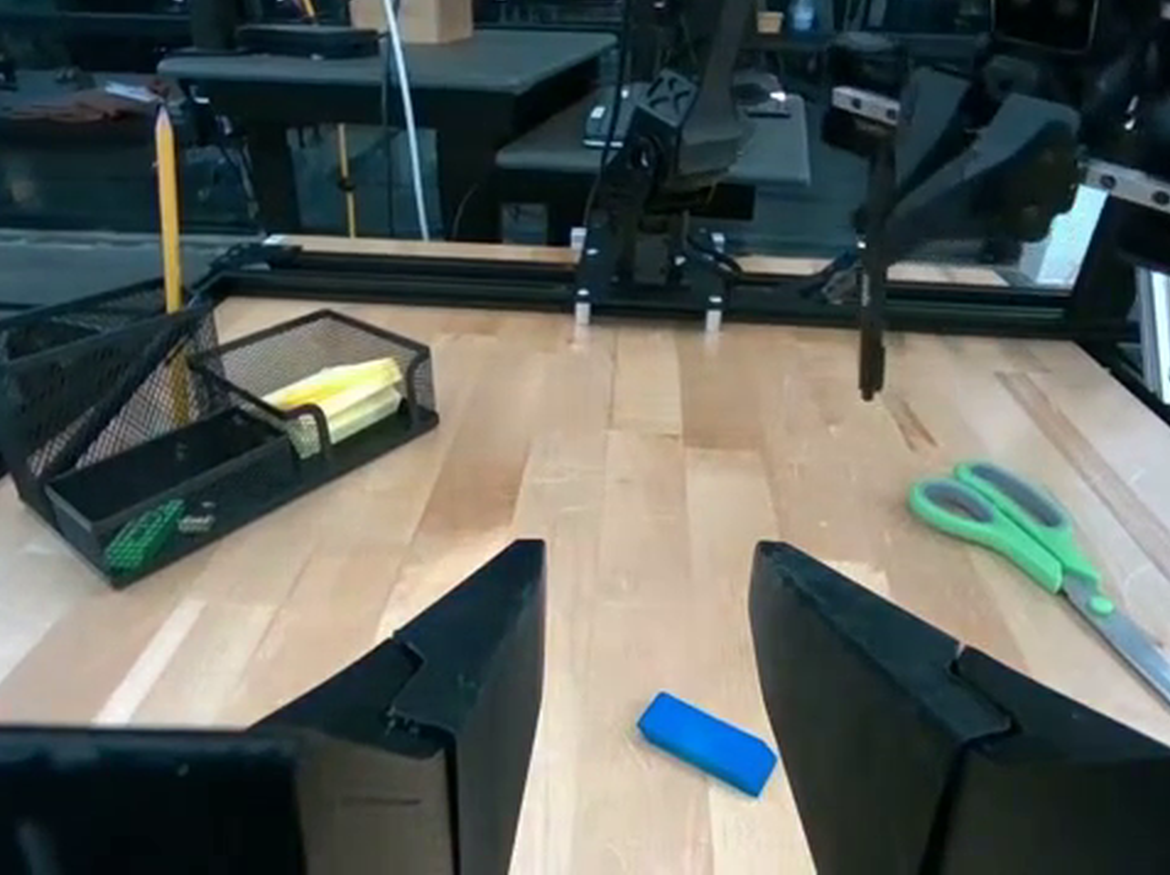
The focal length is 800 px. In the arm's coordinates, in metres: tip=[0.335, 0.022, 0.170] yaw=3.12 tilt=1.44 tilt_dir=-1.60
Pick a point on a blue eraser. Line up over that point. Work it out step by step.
Blue eraser: pixel (710, 743)
Where the gripper would land: below the picture
Gap right in the picture ~ 0.047 m
Gap up in the picture ~ 0.120 m
Picture right, in the arm's axes = (cos(yaw), sin(yaw)) = (cos(3.12), sin(3.12)) = (-1.000, 0.022)
Picture up, in the arm's axes = (-sin(yaw), cos(yaw)) = (-0.022, -1.000)
Move = gap right * picture right + gap up * picture up = 0.047 * (-1.000, 0.022) + 0.120 * (-0.022, -1.000) = (-0.050, -0.119) m
Target = tip + move = (0.335, 0.022) + (-0.050, -0.119) = (0.285, -0.097) m
Distance to move = sqrt((-0.050)**2 + (-0.119)**2) = 0.129 m
Already lined up (within 0.02 m)? 0.129 >= 0.02, so no
